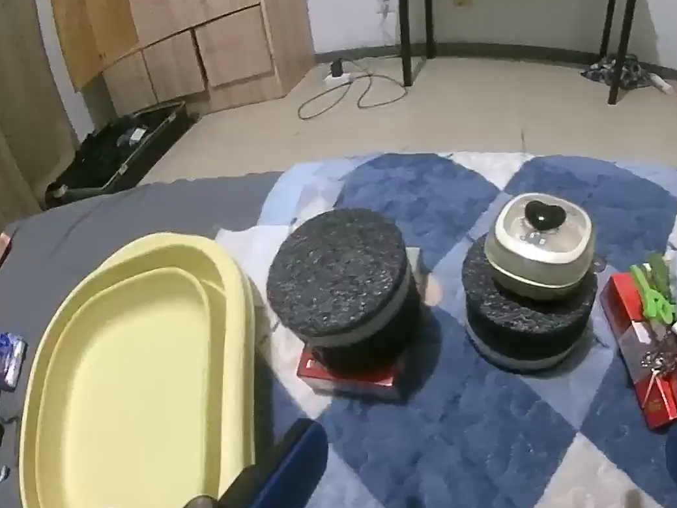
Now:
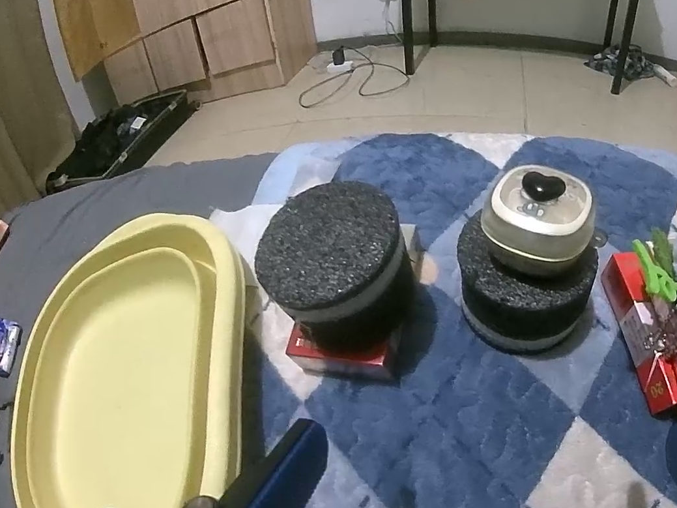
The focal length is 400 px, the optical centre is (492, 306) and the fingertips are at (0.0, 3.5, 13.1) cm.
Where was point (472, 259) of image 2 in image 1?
[477, 284]
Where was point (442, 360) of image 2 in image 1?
[448, 380]
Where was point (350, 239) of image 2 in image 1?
[359, 267]
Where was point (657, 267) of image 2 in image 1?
[653, 290]
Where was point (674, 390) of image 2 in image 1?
[671, 406]
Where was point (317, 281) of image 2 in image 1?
[329, 308]
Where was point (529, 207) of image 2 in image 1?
[531, 236]
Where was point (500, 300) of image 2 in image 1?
[503, 324]
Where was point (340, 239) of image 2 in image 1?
[350, 267]
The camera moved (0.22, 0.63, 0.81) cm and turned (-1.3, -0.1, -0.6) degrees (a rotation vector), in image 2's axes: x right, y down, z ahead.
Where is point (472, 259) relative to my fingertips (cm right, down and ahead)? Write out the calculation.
In image 1: (477, 284)
Lens distortion: small
With the camera's turn undone = (477, 284) rotated by (1.3, 0.1, 0.6) degrees = (478, 275)
Shift in y = 275 - 259 = 16 px
Pixels from centre = 275 - 306 = -31 px
Depth = (focal length · move down - pixels from centre · move ahead) / shift = (400 · 0.63 - (-31) · 0.81) / 16 = (252 - (-25.11)) / 16 = 277.11 / 16 = 17.3 cm
Right of the camera = (x - centre x) · depth / focal length = (472 - 492) · 17.3 / 400 = -0.9 cm
Down from the camera = (y - centre y) · depth / focal length = (259 - 306) · 17.3 / 400 = -2.0 cm
Offset = (right, down, depth) - fingertips = (-0.9, -2.0, 17.3) - (0.0, 3.5, 13.1) = (-0.9, -5.5, 4.2) cm
Between the fingers? no
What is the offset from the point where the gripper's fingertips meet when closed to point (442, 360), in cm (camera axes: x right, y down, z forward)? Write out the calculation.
In image 1: (448, 380)
Lens distortion: small
With the camera's turn undone = (448, 380) rotated by (1.3, 0.1, 0.6) degrees = (448, 370)
Shift in y = 370 - 360 = 10 px
Pixels from centre = 370 - 306 = 64 px
Depth = (focal length · move down - pixels from centre · move ahead) / shift = (400 · 0.63 - 64 · 0.81) / 10 = (252 - 51.84) / 10 = 200.16 / 10 = 20.0 cm
Right of the camera = (x - centre x) · depth / focal length = (442 - 492) · 20.0 / 400 = -2.5 cm
Down from the camera = (y - centre y) · depth / focal length = (360 - 306) · 20.0 / 400 = 2.7 cm
Offset = (right, down, depth) - fingertips = (-2.5, 2.7, 20.0) - (0.0, 3.5, 13.1) = (-2.5, -0.8, 6.9) cm
Between the fingers? no
